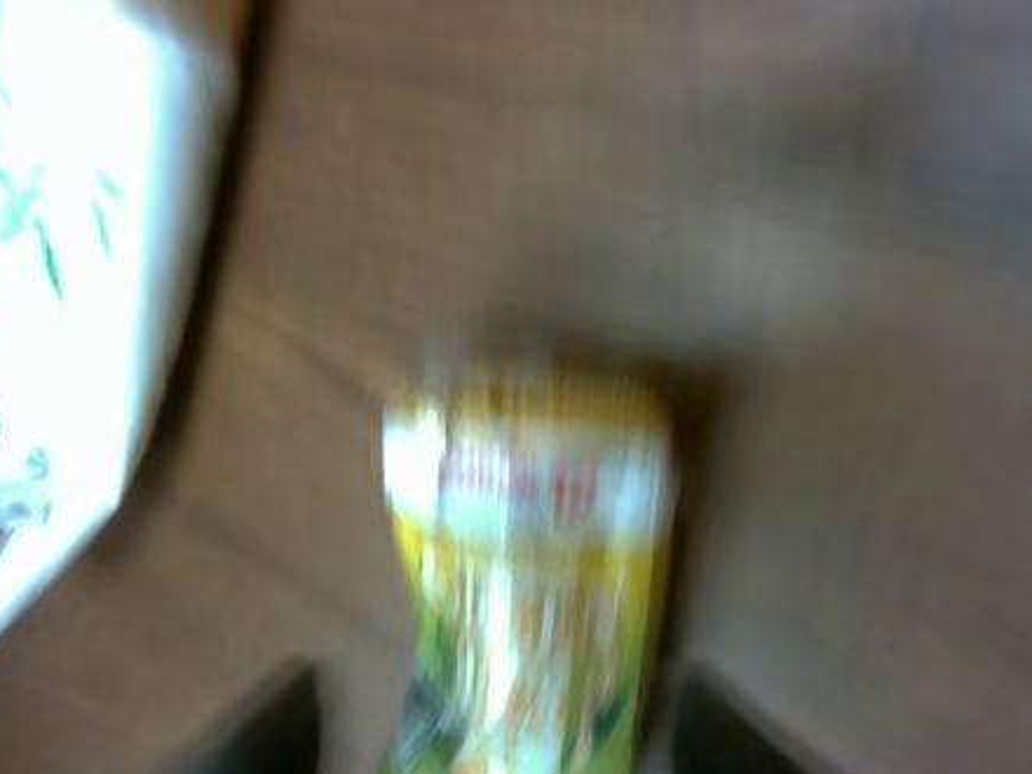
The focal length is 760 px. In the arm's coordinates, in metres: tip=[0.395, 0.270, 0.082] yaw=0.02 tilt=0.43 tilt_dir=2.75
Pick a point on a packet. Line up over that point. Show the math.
Packet: pixel (102, 94)
Spot straight below the gripper: (595, 552)
Error right in the picture ≈ -0.116 m
Error up in the picture ≈ 0.083 m
Picture right, in the arm's axes = (cos(yaw), sin(yaw)) = (cos(0.02), sin(0.02)) = (1.000, 0.020)
Picture up, in the arm's axes = (-sin(yaw), cos(yaw)) = (-0.020, 1.000)
Move = error right × picture right + error up × picture up = -0.116 × (1.000, 0.020) + 0.083 × (-0.020, 1.000) = (-0.118, 0.081) m
Goal = tip + move = (0.395, 0.270) + (-0.118, 0.081) = (0.277, 0.351) m
Distance to move = √((-0.118)² + 0.081²) = 0.143 m
Lined up already (within 0.02 m)? 0.143 ≥ 0.02, so no
